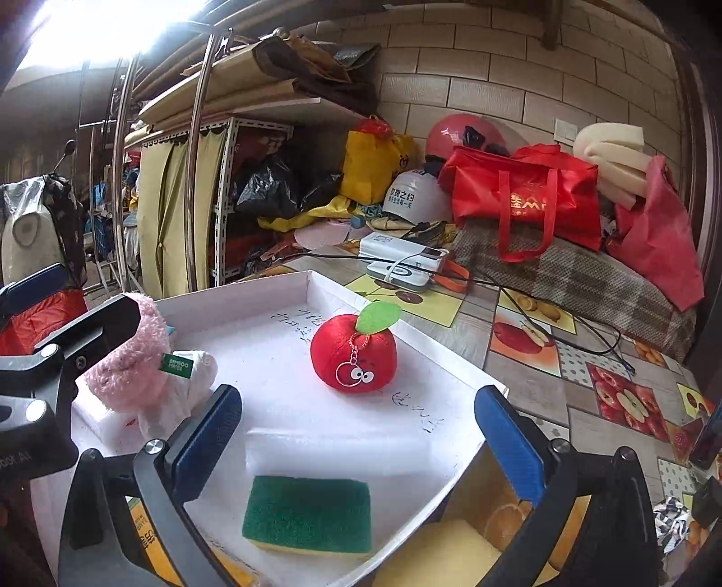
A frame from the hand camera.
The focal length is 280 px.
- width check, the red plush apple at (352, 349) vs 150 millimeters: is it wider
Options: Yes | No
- No
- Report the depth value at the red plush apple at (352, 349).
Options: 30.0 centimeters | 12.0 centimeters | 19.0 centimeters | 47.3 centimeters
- 19.0 centimeters
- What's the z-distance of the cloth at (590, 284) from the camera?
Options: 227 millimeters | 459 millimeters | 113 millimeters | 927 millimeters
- 459 millimeters
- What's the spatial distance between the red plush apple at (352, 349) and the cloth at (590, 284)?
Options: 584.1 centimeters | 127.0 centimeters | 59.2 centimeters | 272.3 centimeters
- 59.2 centimeters
